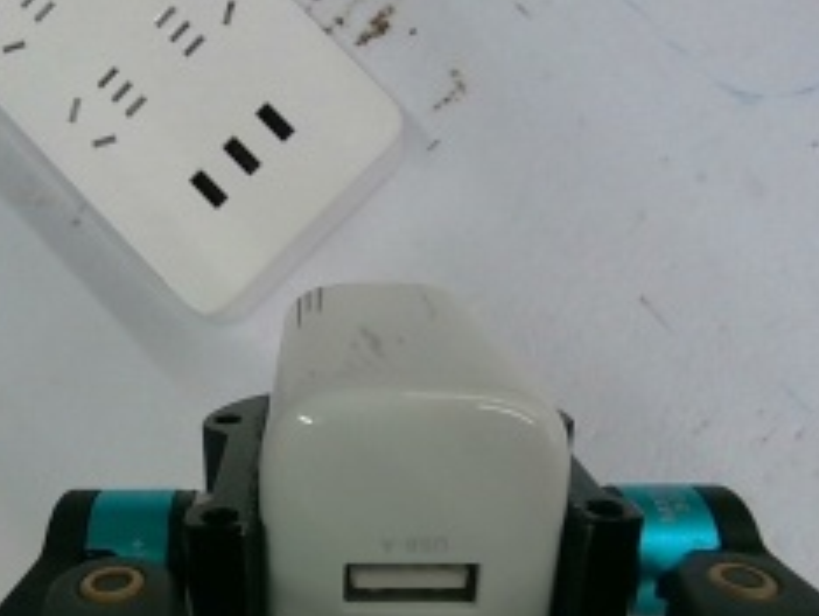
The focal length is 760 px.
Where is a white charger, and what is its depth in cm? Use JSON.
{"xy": [414, 607], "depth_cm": 8.0}
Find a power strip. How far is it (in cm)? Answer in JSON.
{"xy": [155, 113], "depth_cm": 23.0}
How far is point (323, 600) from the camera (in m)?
0.080
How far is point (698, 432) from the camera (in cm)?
24.6
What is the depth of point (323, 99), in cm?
22.5
